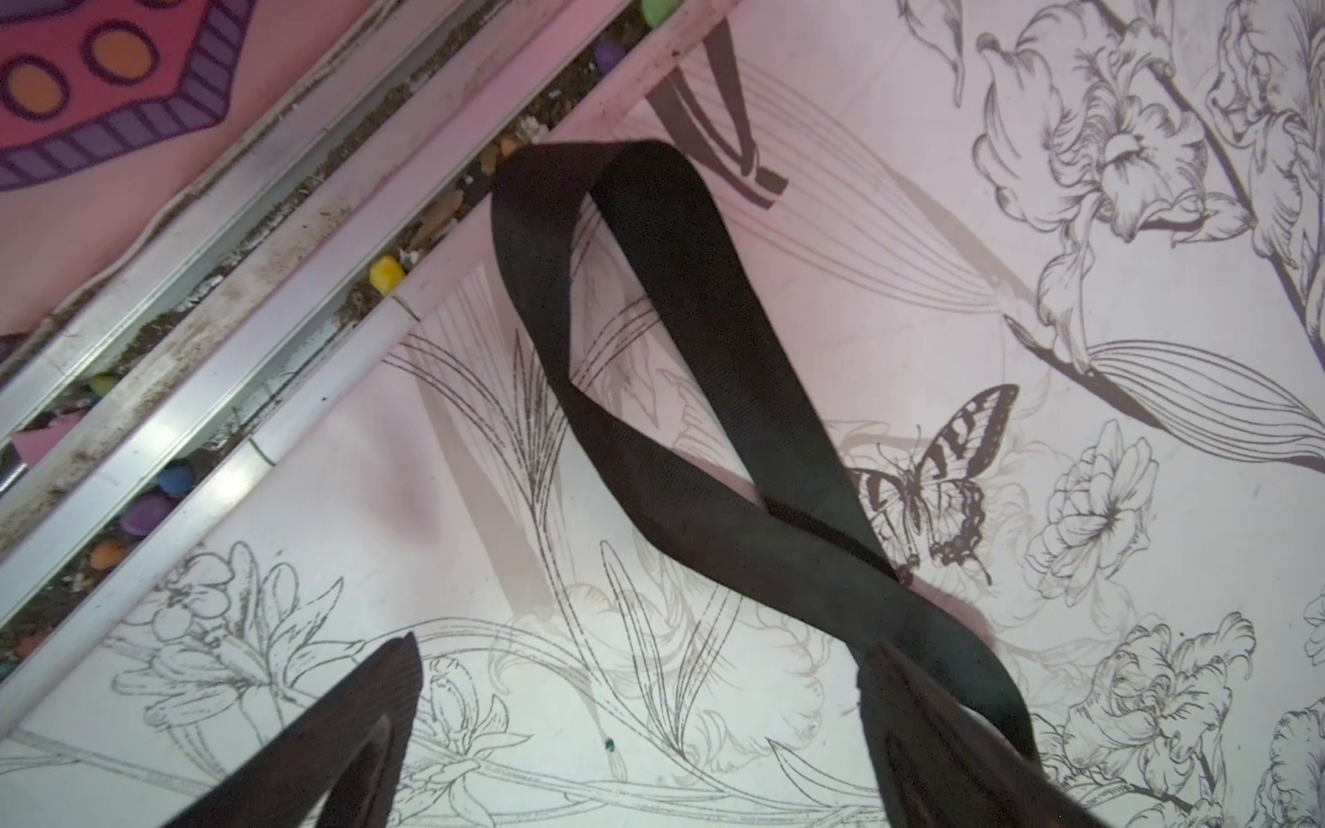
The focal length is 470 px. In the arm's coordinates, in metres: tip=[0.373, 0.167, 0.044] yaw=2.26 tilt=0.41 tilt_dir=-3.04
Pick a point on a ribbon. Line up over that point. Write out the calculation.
Ribbon: at (718, 401)
Going straight down, the gripper lands at: (601, 585)
Offset right in the image ≈ 0.032 m
Offset up in the image ≈ 0.047 m
Image right, in the arm's axes = (cos(yaw), sin(yaw)) = (cos(2.26), sin(2.26)) = (-0.636, 0.772)
Image up, in the arm's axes = (-sin(yaw), cos(yaw)) = (-0.772, -0.636)
Move = offset right × image right + offset up × image up = 0.032 × (-0.636, 0.772) + 0.047 × (-0.772, -0.636) = (-0.057, -0.005) m
New position = tip + move = (0.373, 0.167) + (-0.057, -0.005) = (0.316, 0.162) m
Distance to move = √((-0.057)² + (-0.005)²) = 0.057 m
Lined up before the move (within 0.02 m)? 0.057 ≥ 0.02, so no
